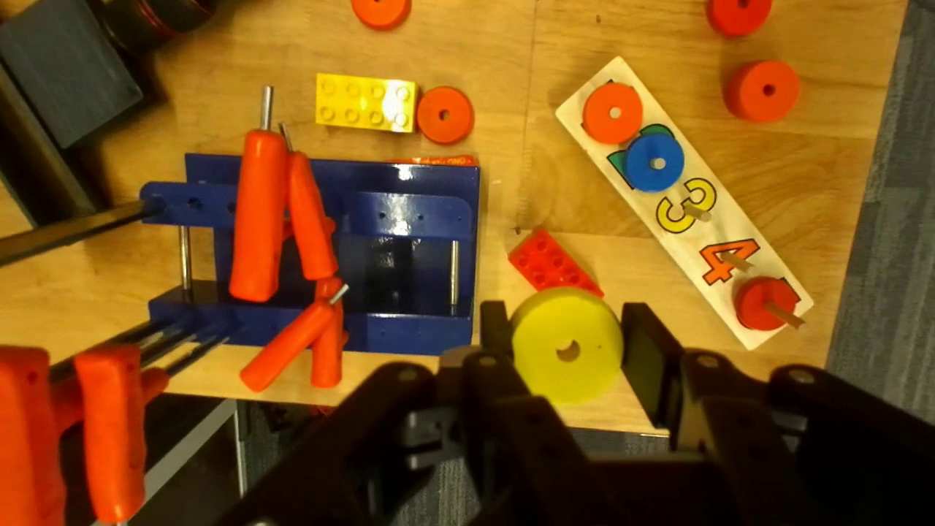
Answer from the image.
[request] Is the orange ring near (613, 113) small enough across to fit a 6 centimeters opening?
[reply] Yes
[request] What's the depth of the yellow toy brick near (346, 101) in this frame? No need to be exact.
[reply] 34 centimeters
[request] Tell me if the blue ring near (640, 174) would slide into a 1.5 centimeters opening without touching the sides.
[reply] No
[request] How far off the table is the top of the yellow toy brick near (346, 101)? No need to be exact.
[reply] 2 centimeters
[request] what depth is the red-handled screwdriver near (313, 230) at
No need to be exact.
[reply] 25 centimeters
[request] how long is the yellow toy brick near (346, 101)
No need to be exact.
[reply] 6 centimeters
